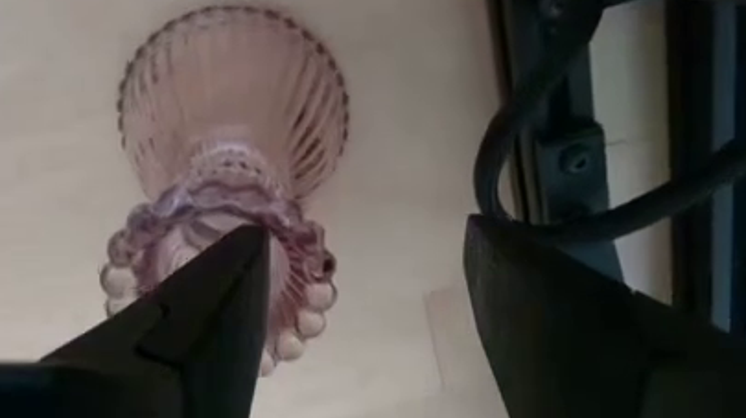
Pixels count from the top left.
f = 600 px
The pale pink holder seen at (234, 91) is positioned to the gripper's left.
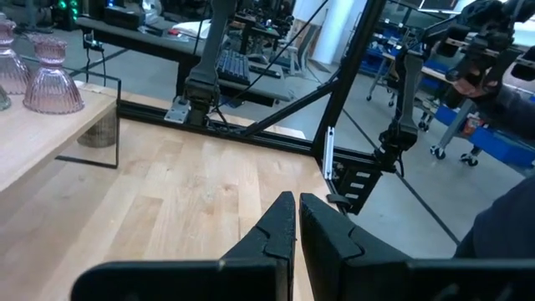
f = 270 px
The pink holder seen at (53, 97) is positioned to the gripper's left.
